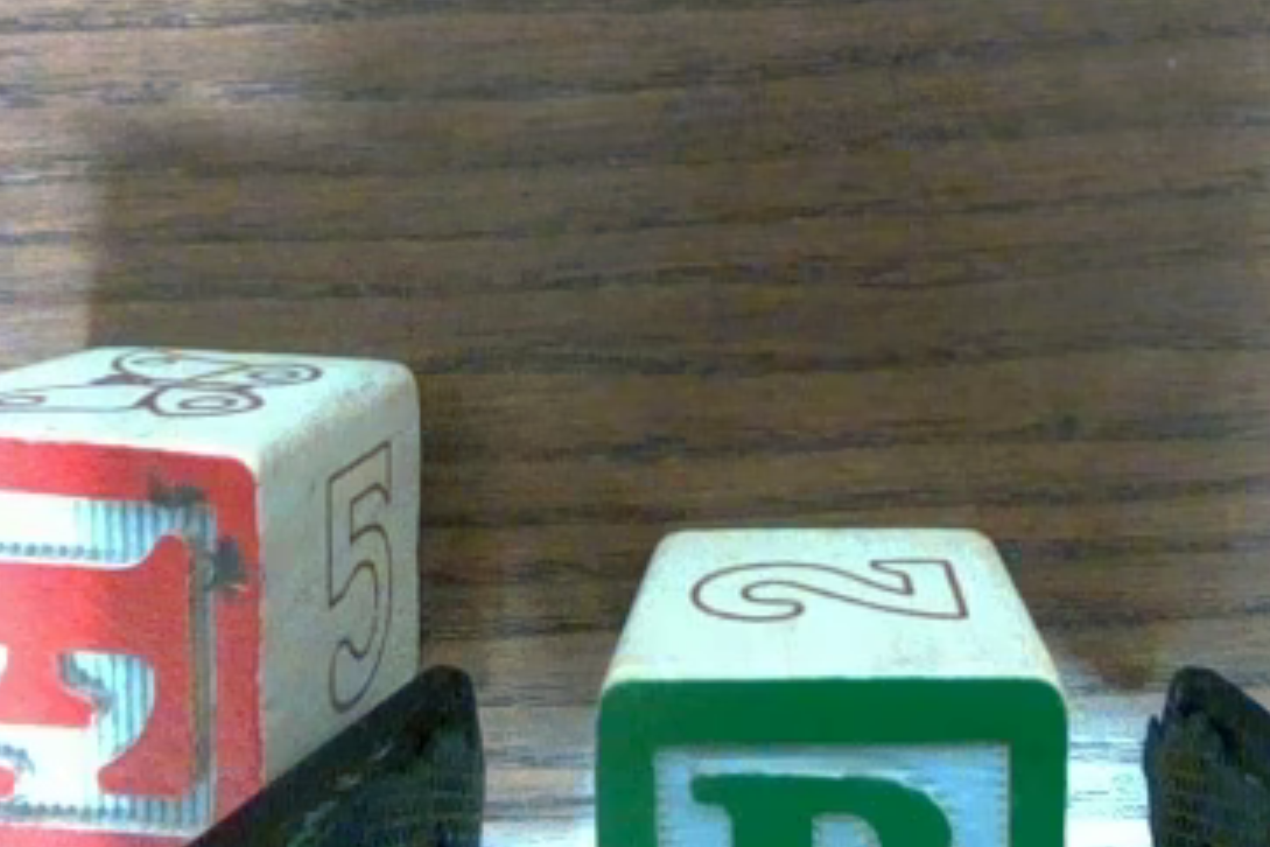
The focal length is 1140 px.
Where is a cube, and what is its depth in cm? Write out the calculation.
Location: (834, 722)
Edges: (600, 745), (1065, 745)
Size in the image = 1065 - 600 = 465 px
Physical size ≈ 2.9 cm
Distance from the camera = focal length * physical size / size in the image = 1140 * 2.9 / 465 = 7.1 cm
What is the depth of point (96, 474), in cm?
6.9
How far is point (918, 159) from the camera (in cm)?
9.7
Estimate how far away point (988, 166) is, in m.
0.10
